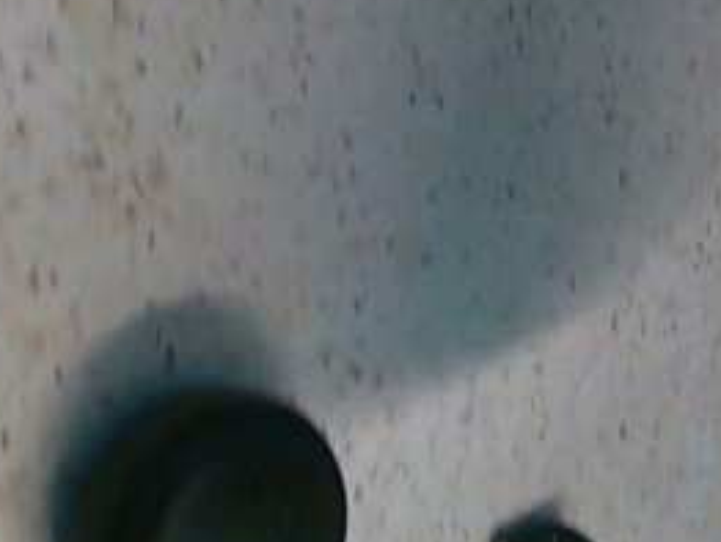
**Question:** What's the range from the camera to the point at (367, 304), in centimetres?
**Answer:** Approx. 21 cm.

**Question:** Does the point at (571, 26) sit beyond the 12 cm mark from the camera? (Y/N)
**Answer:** Y.

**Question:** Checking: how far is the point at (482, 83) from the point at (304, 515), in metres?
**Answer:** Approx. 0.10 m.

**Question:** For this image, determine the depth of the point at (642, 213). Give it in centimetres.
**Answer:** Approx. 28 cm.

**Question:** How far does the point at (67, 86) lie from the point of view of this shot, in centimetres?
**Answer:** Approx. 15 cm.

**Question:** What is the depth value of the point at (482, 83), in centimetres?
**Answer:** Approx. 22 cm.

